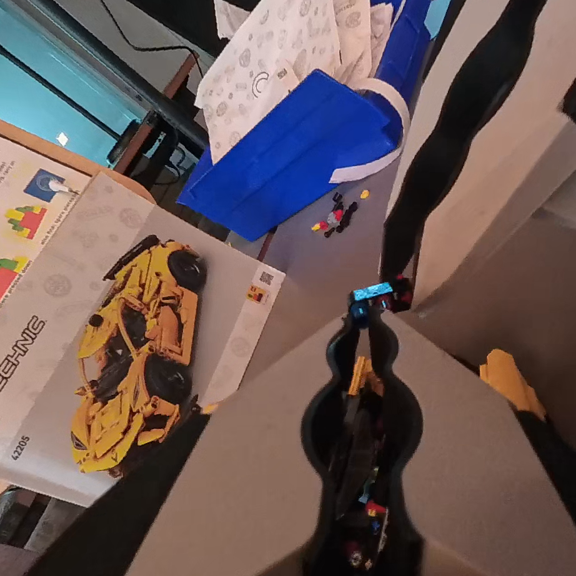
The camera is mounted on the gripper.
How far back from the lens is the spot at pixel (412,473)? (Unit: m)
approximately 0.076 meters
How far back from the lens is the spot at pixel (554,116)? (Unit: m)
approximately 0.113 meters
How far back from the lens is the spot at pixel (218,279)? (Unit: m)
approximately 0.516 meters
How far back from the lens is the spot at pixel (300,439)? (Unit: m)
approximately 0.087 meters
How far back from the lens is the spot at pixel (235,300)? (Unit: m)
approximately 0.512 meters
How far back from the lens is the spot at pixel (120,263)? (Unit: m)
approximately 0.486 meters
